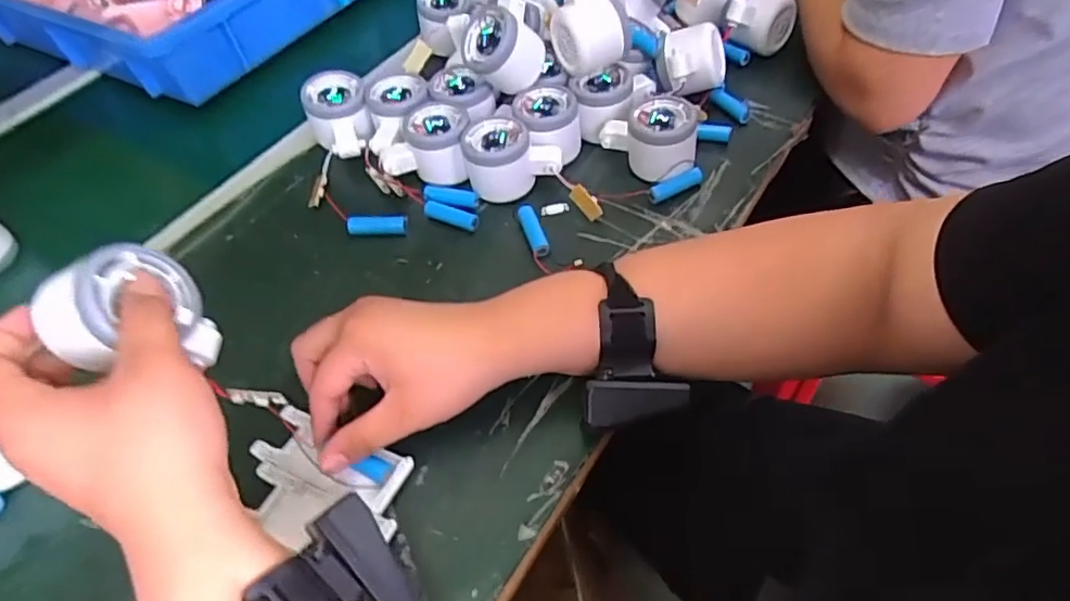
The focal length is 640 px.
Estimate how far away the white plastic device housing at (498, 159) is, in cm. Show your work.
Edge pixels: (499, 114), (499, 204)
Actual size ≈ 7.9 cm
Apparent size = 204 - 114 = 90 px
Distance = focal length · actual size / apparent size = 640 · 7.9 / 90 = 56.2 cm
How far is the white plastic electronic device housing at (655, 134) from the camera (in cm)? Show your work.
Edge pixels: (598, 139), (698, 139)
Actual size ≈ 8.8 cm
Apparent size = 698 - 598 = 100 px
Distance = focal length · actual size / apparent size = 640 · 8.8 / 100 = 56.3 cm
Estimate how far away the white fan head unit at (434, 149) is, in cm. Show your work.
Edge pixels: (434, 102), (435, 185)
Actual size ≈ 7.5 cm
Apparent size = √((435 - 434)² + (185 - 102)²) = 83 px
Distance = focal length · actual size / apparent size = 640 · 7.5 / 83 = 57.8 cm
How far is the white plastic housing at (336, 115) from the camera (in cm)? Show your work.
Edge pixels: (337, 70), (338, 158)
Actual size ≈ 8.3 cm
Apparent size = √((338 - 337)² + (158 - 70)²) = 88 px
Distance = focal length · actual size / apparent size = 640 · 8.3 / 88 = 60.4 cm
